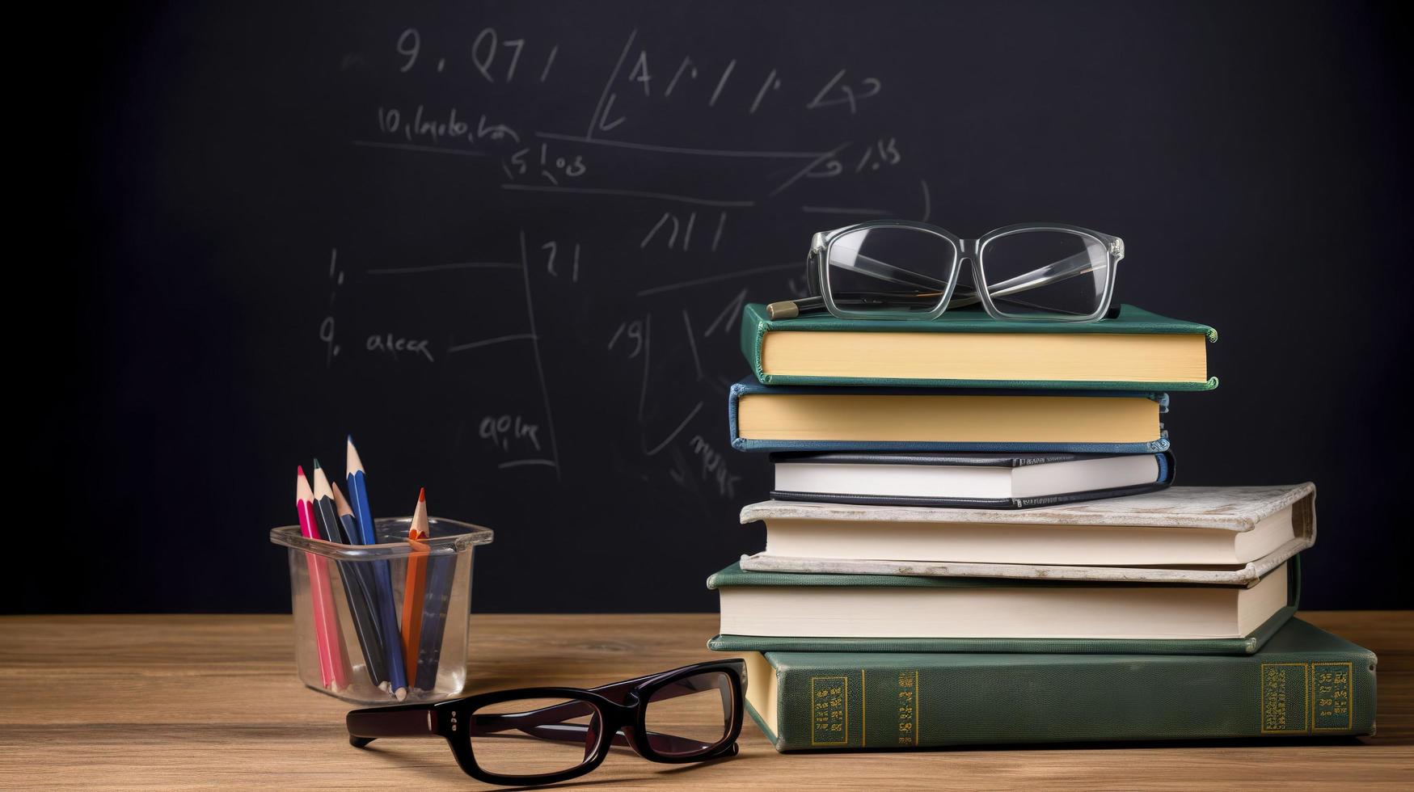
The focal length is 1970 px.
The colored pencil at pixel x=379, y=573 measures 0.008 metres across.
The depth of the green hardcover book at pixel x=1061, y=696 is 0.838 metres.
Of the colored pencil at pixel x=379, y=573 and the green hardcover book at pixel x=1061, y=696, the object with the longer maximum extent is the green hardcover book.
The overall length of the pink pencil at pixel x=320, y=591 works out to 0.106 metres.
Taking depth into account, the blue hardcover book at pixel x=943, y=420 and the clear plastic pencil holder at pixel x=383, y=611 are 0.270 metres apart.
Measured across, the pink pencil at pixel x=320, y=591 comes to 0.008 metres.
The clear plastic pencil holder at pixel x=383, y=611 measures 0.084 metres across.
